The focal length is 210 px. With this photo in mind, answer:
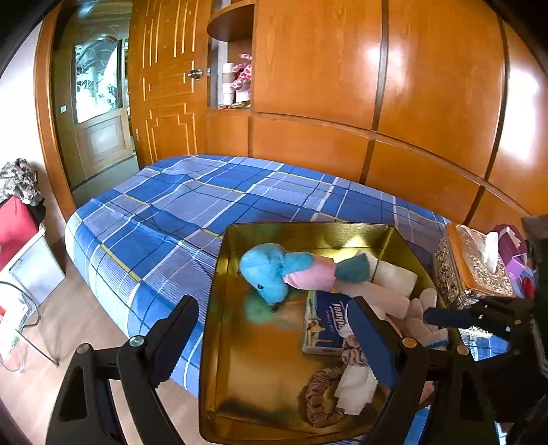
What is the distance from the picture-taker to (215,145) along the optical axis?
0.750 meters

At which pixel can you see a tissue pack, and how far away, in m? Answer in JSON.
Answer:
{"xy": [324, 322], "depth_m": 0.209}

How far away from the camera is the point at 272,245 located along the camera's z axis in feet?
0.806

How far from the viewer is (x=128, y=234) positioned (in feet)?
1.165

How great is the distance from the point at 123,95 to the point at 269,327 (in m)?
3.815

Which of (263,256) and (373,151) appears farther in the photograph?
(373,151)

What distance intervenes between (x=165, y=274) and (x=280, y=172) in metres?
0.433

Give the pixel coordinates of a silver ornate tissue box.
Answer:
[476, 270]

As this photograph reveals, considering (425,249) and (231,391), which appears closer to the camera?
(231,391)

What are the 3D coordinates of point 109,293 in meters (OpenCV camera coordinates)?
(-0.277, 0.093, 0.273)

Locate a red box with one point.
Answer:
[15, 226]

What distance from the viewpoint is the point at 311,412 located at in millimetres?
142

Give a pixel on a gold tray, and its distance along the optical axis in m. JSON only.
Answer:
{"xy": [260, 387], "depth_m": 0.179}

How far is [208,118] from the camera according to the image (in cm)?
70.7

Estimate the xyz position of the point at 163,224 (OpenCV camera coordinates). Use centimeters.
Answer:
(-21.8, -3.0, 38.6)

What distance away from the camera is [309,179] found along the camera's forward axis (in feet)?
1.831

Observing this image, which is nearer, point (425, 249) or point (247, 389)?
point (247, 389)

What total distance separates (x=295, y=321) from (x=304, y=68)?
62.3 centimetres

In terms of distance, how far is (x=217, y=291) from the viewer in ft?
0.764

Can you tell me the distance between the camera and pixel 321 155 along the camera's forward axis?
59.3 cm

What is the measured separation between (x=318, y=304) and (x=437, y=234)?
397 millimetres
